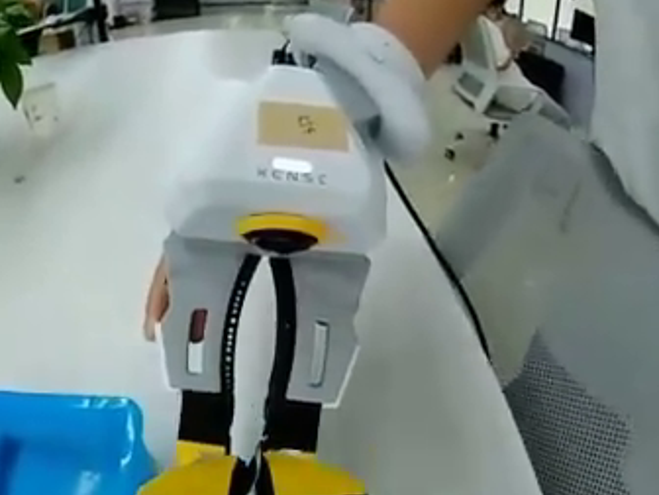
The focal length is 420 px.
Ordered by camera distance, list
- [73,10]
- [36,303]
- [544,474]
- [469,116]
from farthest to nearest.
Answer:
[469,116]
[73,10]
[36,303]
[544,474]

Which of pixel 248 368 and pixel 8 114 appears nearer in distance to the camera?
pixel 248 368

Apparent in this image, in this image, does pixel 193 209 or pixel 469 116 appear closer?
pixel 193 209

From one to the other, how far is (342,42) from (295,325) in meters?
0.109

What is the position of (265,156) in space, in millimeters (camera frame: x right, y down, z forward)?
(-17, -25, 109)

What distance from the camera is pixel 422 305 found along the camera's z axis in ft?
1.095

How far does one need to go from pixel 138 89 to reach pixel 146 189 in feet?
1.492

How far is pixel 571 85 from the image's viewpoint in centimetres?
312.9

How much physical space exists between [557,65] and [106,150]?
400.0cm

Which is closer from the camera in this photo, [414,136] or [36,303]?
[414,136]

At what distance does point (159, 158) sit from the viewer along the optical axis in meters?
0.500

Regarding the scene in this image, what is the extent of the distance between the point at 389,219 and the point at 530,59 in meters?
3.958

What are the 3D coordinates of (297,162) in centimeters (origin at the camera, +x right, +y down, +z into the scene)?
(-0.8, -2.3, 11.0)

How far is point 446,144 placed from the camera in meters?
2.545

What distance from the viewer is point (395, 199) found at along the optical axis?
0.460m

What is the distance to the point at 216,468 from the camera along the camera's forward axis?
0.095 meters

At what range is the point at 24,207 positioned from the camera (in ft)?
1.285

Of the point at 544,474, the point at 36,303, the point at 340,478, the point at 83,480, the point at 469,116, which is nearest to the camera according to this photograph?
the point at 340,478

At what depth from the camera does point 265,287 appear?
331 mm

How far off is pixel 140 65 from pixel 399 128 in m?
1.067

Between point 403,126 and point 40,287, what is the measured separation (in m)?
0.331

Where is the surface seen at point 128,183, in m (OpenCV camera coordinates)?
(-0.235, -0.079, 0.444)

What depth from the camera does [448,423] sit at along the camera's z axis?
24.8 centimetres
